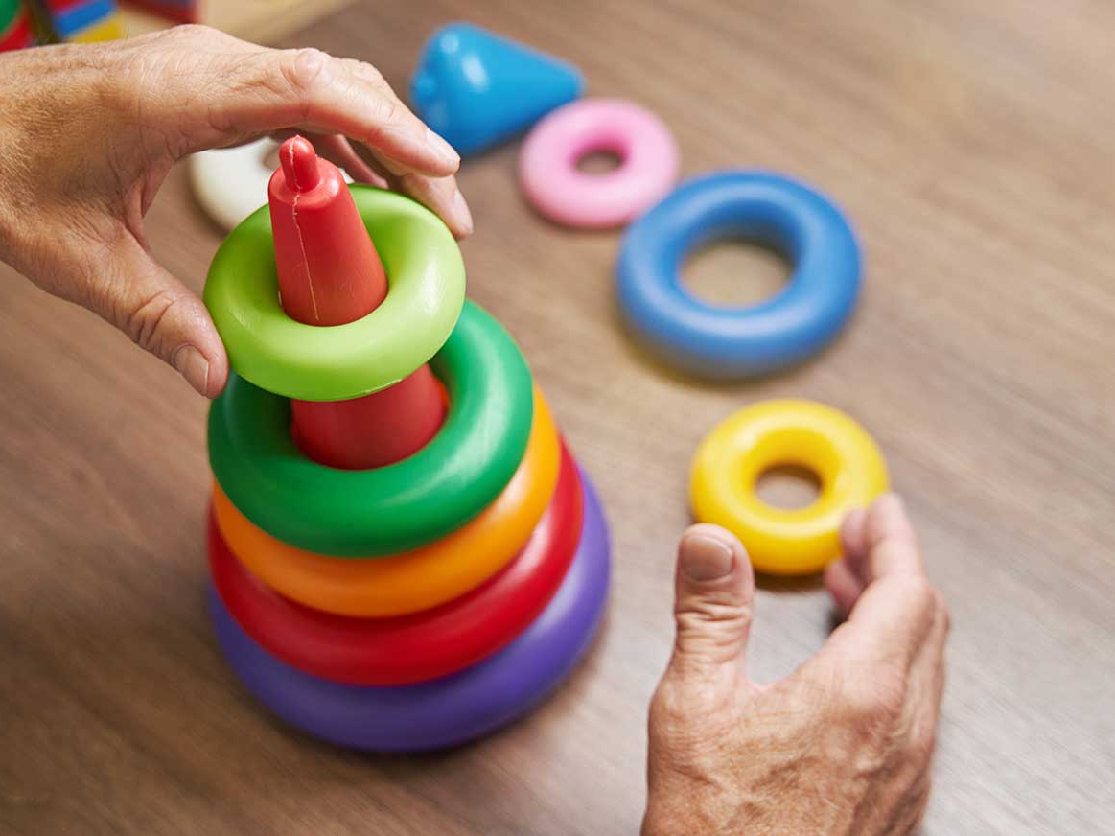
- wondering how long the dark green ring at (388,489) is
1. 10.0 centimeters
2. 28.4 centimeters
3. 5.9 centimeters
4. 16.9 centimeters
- 1
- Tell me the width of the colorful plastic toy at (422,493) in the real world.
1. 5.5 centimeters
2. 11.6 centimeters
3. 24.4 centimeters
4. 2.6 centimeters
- 2
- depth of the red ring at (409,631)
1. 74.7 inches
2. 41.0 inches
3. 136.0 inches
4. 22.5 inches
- 4
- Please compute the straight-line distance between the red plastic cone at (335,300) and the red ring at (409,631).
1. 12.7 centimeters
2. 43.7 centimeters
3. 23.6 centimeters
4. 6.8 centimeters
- 1
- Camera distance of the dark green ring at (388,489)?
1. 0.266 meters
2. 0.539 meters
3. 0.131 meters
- 2
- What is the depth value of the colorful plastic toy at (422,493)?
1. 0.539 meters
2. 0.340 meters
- 1
